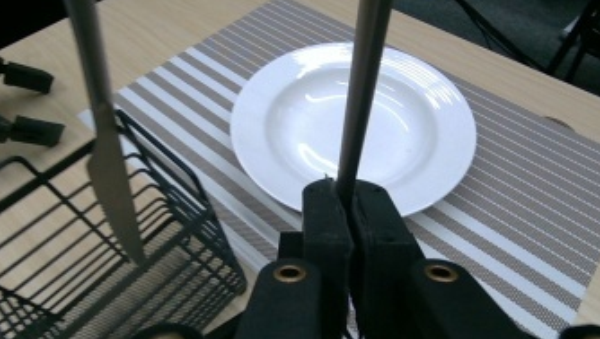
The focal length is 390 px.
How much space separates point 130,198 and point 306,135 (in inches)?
7.10

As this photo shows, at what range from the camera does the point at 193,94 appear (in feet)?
1.36

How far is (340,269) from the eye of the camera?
0.08 meters

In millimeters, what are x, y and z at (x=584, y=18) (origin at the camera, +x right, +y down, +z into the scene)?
(655, -347, 895)

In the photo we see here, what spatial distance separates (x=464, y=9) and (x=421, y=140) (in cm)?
148.2

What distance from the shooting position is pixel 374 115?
37.7 cm

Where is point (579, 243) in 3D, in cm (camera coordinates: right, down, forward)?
(22.1, 5.8, 30.0)

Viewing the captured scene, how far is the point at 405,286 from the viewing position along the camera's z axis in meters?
0.07

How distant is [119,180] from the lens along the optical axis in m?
0.22

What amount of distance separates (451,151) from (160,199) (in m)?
0.24

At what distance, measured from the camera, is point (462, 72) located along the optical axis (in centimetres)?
42.8

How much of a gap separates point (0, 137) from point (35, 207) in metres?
0.07

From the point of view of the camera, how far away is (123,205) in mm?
228

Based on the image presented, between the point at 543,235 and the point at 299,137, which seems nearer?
the point at 543,235

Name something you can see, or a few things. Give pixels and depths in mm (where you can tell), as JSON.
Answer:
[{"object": "metal fork", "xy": [363, 85]}, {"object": "white plate", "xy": [313, 126], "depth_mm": 373}, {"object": "knife", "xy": [101, 139], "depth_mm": 202}, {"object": "black wire basket", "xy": [35, 266]}]

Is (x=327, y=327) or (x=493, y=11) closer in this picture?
(x=327, y=327)

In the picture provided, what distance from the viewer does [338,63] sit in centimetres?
39.3

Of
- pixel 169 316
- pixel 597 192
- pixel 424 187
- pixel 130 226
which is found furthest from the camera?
pixel 597 192
